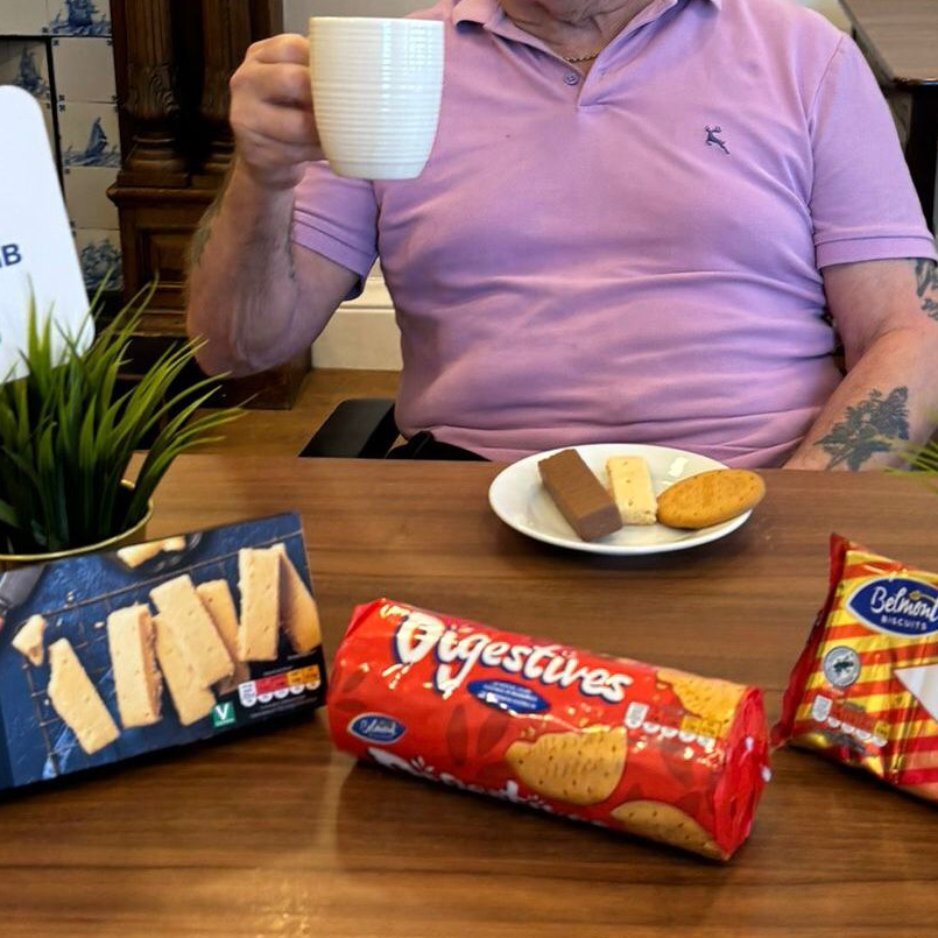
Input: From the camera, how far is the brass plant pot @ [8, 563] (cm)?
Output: 117.6 cm
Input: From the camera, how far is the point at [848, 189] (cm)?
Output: 189.2 cm
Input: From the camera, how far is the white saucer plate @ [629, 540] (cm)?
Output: 136.5 cm
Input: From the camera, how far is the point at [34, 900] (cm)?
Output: 106.6 cm
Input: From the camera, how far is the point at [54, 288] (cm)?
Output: 119.6 cm
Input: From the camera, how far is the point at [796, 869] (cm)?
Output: 108.6 cm
